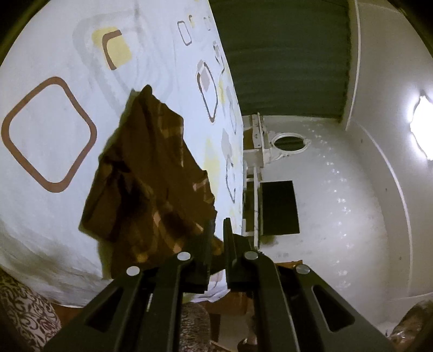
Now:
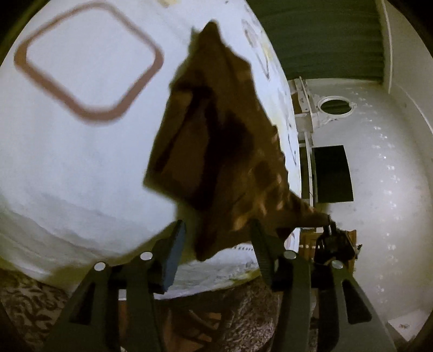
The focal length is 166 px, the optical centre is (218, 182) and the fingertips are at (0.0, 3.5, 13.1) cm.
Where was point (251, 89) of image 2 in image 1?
[176, 145]
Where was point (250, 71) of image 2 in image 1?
[180, 126]
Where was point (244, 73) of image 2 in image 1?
[172, 129]
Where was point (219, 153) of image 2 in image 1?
[127, 209]
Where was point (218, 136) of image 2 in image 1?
[127, 196]
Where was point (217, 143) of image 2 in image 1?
[126, 201]
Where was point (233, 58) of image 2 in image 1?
[162, 118]
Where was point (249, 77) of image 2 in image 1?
[177, 132]
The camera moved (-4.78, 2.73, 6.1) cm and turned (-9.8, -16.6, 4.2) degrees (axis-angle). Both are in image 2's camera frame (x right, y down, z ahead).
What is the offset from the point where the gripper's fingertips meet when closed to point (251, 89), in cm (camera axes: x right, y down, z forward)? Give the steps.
Same point in image 1: (176, 145)
Lens distortion: too large to triangulate
Depth by eye ≈ 22.3 cm
Right of the camera ≈ 5.1 cm
Down from the camera ≈ -14.3 cm
From the fingertips = (right, down, depth) - fingertips = (5.1, -14.3, 22.3) - (0.0, 3.5, 13.1) = (5.1, -17.8, 9.2) cm
Between the fingers? no
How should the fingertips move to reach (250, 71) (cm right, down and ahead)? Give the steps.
Same point in image 1: (180, 126)
Lens distortion: too large to triangulate
Depth by eye ≈ 22.1 cm
Right of the camera ≈ 5.2 cm
Down from the camera ≈ -18.1 cm
From the fingertips = (right, down, depth) - fingertips = (5.2, -18.1, 22.1) - (0.0, 3.5, 13.1) = (5.2, -21.6, 9.0) cm
Between the fingers? no
